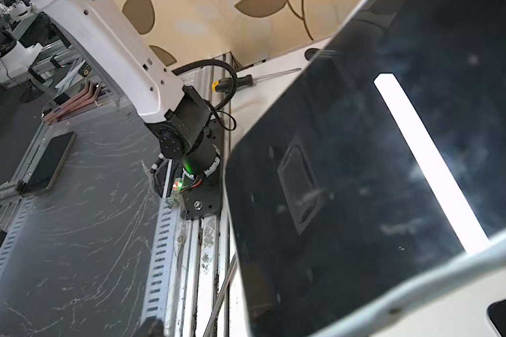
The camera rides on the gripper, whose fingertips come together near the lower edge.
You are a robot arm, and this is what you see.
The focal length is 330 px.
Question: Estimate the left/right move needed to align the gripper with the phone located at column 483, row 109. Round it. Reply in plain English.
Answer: For the phone located at column 483, row 109: 5cm to the right.

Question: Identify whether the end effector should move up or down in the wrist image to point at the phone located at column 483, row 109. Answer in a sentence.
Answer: Head up to aim at the phone located at column 483, row 109.

